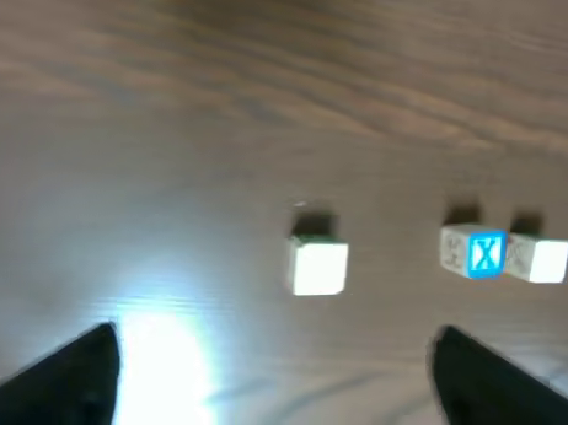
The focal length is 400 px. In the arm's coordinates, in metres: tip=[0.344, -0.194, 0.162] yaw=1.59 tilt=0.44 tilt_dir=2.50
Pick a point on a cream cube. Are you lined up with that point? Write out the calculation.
Cream cube: at (319, 253)
Going straight down, the gripper lands at: (203, 227)
Error right in the picture ≈ 0.068 m
Error up in the picture ≈ -0.014 m
Picture right, in the arm's axes = (cos(yaw), sin(yaw)) = (cos(1.59), sin(1.59)) = (-0.019, 1.000)
Picture up, in the arm's axes = (-sin(yaw), cos(yaw)) = (-1.000, -0.019)
Move = error right × picture right + error up × picture up = 0.068 × (-0.019, 1.000) + (-0.014) × (-1.000, -0.019) = (0.013, 0.068) m
Goal = tip + move = (0.344, -0.194) + (0.013, 0.068) = (0.357, -0.126) m
Length of the move = √(0.013² + 0.068²) = 0.069 m
Lined up (within 0.02 m)? 0.069 ≥ 0.02, so no
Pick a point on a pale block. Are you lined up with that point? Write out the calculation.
Pale block: at (537, 257)
Going straight down, the gripper lands at: (203, 227)
Error right in the picture ≈ 0.235 m
Error up in the picture ≈ -0.026 m
Picture right, in the arm's axes = (cos(yaw), sin(yaw)) = (cos(1.59), sin(1.59)) = (-0.019, 1.000)
Picture up, in the arm's axes = (-sin(yaw), cos(yaw)) = (-1.000, -0.019)
Move = error right × picture right + error up × picture up = 0.235 × (-0.019, 1.000) + (-0.026) × (-1.000, -0.019) = (0.022, 0.235) m
Goal = tip + move = (0.344, -0.194) + (0.022, 0.235) = (0.366, 0.041) m
Length of the move = √(0.022² + 0.235²) = 0.236 m
Lined up (within 0.02 m)? 0.236 ≥ 0.02, so no
